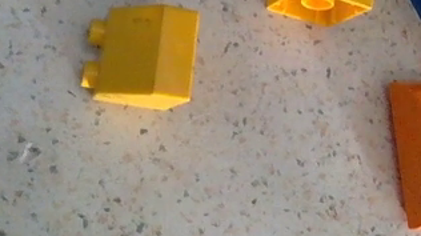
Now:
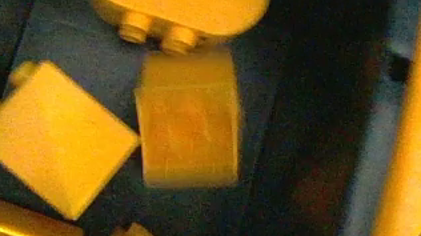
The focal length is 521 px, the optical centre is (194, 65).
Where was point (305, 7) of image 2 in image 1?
out of view
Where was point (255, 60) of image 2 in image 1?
out of view
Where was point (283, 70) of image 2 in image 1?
out of view
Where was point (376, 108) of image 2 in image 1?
out of view
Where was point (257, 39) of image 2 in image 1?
out of view
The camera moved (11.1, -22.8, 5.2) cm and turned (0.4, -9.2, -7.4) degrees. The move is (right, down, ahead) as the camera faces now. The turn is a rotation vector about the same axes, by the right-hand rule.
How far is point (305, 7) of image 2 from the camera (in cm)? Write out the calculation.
In image 1: out of view, so can't triangulate
Depth: about 17.4 cm
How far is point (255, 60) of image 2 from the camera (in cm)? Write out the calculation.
In image 1: out of view, so can't triangulate
Depth: about 20.4 cm
